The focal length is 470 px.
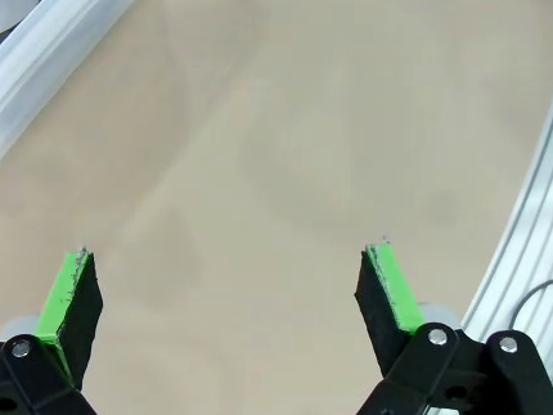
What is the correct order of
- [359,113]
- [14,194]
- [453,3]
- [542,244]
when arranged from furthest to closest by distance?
[542,244]
[453,3]
[359,113]
[14,194]

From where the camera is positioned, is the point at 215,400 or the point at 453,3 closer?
the point at 215,400

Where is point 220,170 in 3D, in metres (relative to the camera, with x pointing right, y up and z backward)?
(-0.042, 0.028, -0.345)

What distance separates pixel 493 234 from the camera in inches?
14.95

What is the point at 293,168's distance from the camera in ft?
1.168

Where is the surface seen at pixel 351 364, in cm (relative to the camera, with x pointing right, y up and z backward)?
(5.8, -11.8, -33.7)

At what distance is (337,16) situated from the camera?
39.0cm

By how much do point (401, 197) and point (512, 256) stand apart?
275 mm

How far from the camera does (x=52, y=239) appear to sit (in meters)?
0.312

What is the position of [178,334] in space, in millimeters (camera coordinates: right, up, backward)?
(-68, -91, -318)

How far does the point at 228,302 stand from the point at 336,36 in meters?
0.240

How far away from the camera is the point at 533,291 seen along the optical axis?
540mm

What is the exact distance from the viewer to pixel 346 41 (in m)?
0.386

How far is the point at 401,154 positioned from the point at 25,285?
31.2cm

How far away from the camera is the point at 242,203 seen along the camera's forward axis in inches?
13.52

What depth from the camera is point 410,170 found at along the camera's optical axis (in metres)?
0.375

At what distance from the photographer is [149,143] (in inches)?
13.33

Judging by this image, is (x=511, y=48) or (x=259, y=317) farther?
(x=511, y=48)

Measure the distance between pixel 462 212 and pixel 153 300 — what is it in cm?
25.9

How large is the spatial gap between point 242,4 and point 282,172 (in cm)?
15.3

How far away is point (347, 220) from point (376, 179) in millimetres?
42

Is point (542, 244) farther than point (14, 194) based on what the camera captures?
Yes

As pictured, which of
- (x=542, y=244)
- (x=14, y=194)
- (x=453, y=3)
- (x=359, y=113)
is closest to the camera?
(x=14, y=194)
